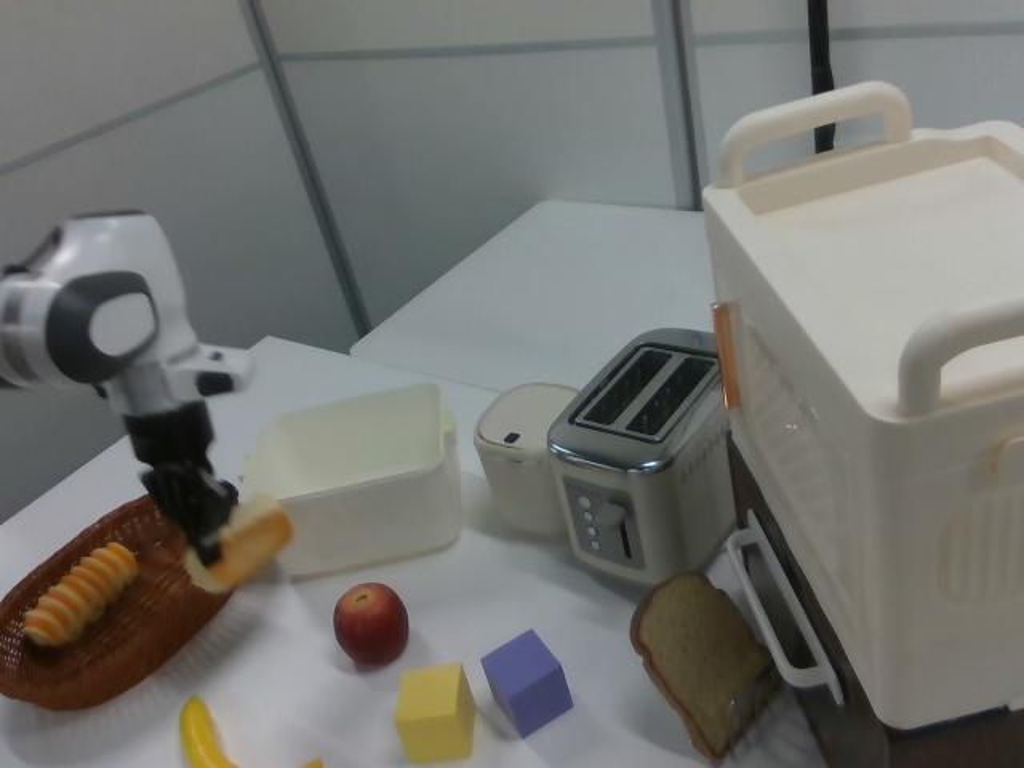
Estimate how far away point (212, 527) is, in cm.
93.9
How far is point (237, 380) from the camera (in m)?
0.894
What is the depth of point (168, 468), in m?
0.942
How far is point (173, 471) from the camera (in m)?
0.938
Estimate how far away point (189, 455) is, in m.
0.913
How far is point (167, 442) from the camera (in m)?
0.900
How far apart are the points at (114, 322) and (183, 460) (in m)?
0.172
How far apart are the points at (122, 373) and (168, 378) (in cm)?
4.0
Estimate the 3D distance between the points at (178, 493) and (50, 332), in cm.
23.2
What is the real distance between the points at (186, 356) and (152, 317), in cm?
6.7
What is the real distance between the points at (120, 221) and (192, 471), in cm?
24.0
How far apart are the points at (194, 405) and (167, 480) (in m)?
0.088
